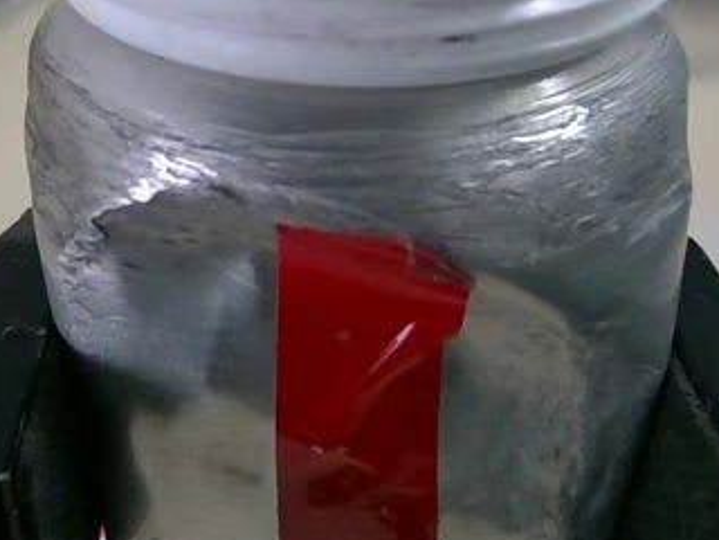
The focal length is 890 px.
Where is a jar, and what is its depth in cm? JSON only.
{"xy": [362, 174], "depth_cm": 5.4}
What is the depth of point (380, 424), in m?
0.058
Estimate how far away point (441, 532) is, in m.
0.062
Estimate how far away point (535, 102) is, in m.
0.054
